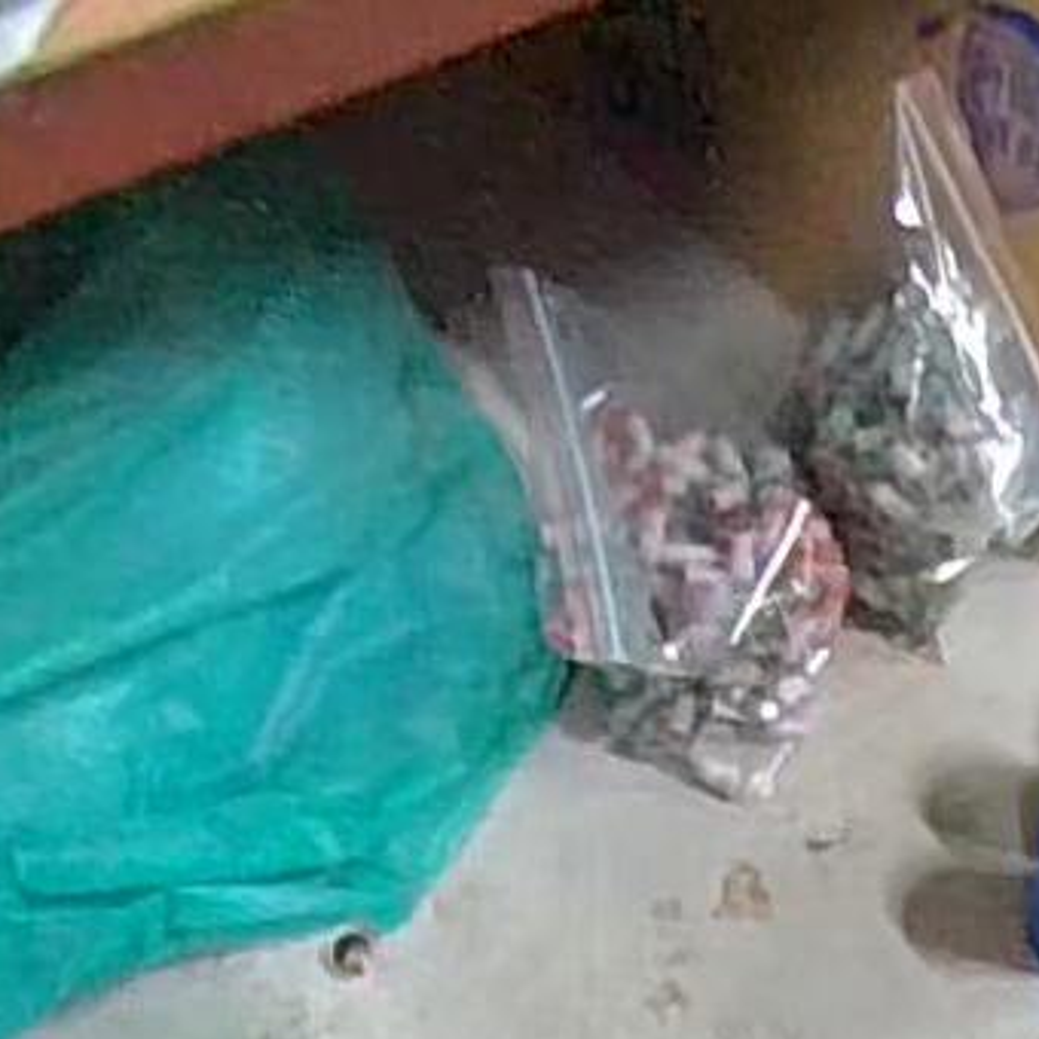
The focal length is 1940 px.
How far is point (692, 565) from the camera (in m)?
0.581
